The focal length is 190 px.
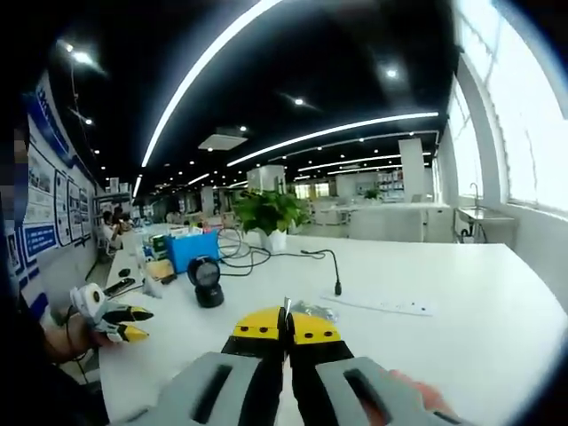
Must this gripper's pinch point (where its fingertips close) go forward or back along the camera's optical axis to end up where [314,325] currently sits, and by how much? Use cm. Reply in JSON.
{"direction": "back", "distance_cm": 3.7}

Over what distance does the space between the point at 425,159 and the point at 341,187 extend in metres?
3.234

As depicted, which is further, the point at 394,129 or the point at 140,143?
the point at 394,129

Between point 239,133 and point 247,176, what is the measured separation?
166.9 cm

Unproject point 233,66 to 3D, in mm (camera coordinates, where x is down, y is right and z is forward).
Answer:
(-2069, -820, 1810)

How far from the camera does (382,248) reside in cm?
80.8

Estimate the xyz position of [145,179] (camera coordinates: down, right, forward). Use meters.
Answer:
(-1.467, -5.501, 5.202)

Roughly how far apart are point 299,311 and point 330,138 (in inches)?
195.80

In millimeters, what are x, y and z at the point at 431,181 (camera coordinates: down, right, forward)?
(-1212, 4356, 4757)

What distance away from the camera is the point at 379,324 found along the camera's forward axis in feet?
1.030

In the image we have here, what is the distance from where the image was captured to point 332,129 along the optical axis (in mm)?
3884

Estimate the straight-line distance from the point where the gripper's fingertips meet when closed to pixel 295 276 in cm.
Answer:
51.0

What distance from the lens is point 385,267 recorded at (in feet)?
1.940

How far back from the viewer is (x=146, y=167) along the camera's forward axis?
177.45 inches

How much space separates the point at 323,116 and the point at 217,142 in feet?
8.017

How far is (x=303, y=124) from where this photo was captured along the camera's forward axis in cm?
383.0

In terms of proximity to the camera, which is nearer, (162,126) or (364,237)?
(364,237)

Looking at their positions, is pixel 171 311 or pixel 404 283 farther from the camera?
pixel 404 283

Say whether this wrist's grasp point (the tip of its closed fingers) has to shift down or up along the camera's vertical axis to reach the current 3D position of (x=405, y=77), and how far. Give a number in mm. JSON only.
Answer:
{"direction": "up", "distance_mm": 2249}

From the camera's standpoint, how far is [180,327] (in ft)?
1.073

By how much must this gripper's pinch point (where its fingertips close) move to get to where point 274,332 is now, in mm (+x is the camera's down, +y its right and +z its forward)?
(-1, -21, -48)

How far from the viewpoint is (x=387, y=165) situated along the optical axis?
193.40 inches

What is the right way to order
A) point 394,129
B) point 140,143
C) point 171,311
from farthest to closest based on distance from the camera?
point 394,129
point 140,143
point 171,311

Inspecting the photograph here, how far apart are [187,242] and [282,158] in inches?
195.74

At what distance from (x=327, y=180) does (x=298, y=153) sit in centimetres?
115.4

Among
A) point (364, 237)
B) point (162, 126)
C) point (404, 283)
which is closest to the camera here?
point (404, 283)

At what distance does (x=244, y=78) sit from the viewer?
6.979ft
